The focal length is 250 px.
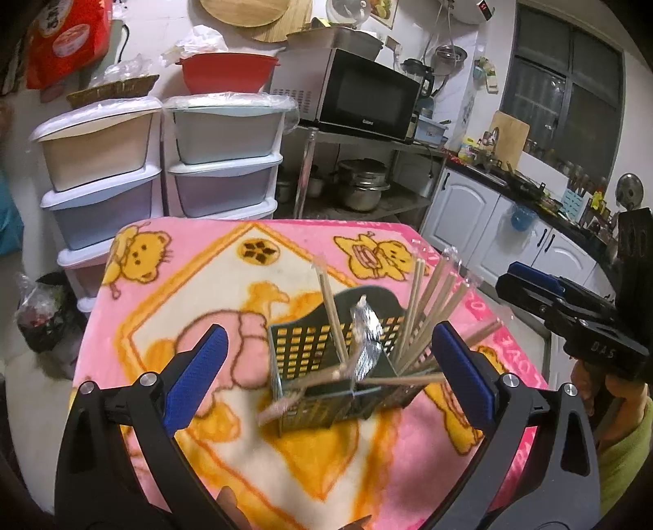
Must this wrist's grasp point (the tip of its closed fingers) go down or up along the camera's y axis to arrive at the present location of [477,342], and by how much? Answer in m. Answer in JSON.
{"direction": "down", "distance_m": 0.043}

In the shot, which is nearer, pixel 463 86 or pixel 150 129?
pixel 150 129

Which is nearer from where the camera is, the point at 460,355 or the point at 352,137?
the point at 460,355

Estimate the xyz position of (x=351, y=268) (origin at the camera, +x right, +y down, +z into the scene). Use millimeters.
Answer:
(54, 19, 527)

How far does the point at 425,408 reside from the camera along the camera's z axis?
290 millimetres

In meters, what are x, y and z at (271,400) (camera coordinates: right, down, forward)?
(-0.067, 0.173, 0.270)

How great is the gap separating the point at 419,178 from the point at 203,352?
1834 millimetres

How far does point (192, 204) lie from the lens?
0.621m

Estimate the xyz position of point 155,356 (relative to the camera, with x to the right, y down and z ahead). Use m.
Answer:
(-0.234, 0.133, 0.269)

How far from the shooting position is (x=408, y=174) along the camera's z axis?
5.602 feet

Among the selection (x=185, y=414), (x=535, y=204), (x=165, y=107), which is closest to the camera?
(x=185, y=414)

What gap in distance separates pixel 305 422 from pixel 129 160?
2.109 ft

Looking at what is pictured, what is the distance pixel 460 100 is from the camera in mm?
1438

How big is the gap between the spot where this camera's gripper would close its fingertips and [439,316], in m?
0.168

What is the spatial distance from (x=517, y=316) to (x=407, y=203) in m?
1.141

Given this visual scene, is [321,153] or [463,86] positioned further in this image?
[463,86]

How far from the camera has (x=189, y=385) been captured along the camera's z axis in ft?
0.237

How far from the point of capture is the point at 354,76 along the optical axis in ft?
2.102

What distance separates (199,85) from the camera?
480 millimetres

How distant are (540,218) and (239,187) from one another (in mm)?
1624

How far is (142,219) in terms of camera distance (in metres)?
0.544

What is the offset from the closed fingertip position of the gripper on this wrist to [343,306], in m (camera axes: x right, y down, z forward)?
(0.016, 0.009, 0.104)

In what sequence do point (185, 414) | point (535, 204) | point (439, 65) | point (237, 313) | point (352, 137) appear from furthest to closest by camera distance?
point (439, 65), point (535, 204), point (352, 137), point (237, 313), point (185, 414)

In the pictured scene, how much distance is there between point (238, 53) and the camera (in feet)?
1.391

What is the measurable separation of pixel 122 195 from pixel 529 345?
2.045 m

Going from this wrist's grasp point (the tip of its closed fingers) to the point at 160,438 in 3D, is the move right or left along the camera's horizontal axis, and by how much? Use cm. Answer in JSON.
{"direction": "left", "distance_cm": 4.3}

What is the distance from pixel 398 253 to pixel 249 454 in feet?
1.775
